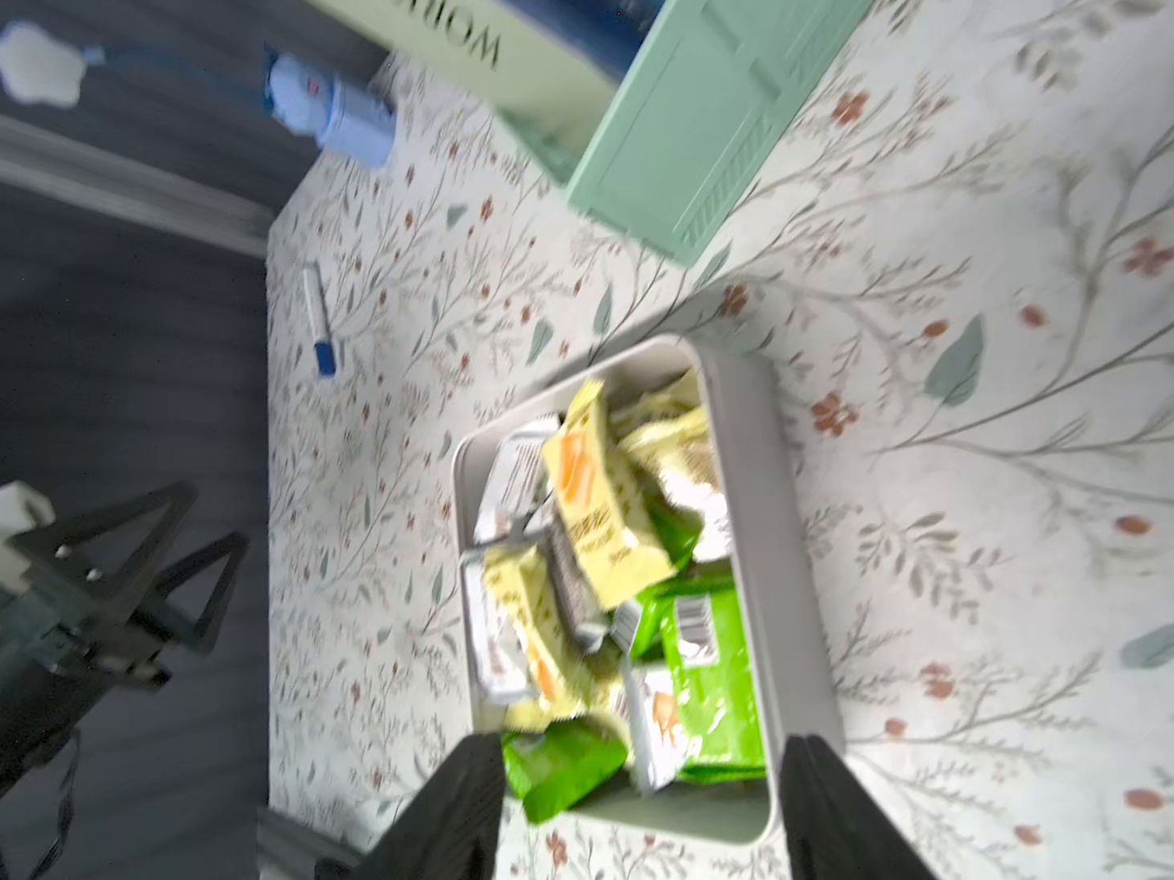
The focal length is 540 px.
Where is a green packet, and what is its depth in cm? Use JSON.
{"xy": [559, 760], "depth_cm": 26.0}
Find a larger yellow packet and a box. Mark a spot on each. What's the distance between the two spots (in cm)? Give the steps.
Larger yellow packet: pixel (618, 549), depth ≈ 22.9 cm
Box: pixel (786, 633), depth ≈ 21.9 cm
Difference in the image plane ≈ 7.4 cm
Depth difference = 22.9 - 21.9 = 1.0 cm
Straight-line distance = sqrt(difference in the image plane^2 + depth difference^2) = sqrt(7.4^2 + 1.0^2) = 7.5 cm
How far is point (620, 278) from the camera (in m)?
0.328
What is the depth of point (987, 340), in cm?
20.2
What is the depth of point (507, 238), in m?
0.406
